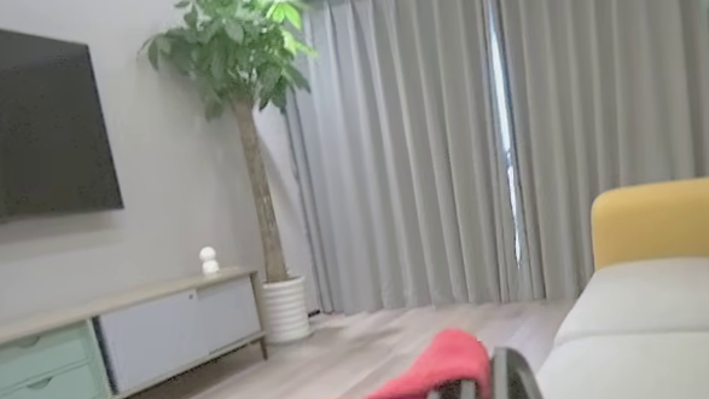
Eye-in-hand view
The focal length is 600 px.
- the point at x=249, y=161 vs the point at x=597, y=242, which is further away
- The point at x=249, y=161
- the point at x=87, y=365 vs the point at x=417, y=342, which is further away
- The point at x=417, y=342
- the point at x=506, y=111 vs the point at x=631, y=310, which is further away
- The point at x=506, y=111
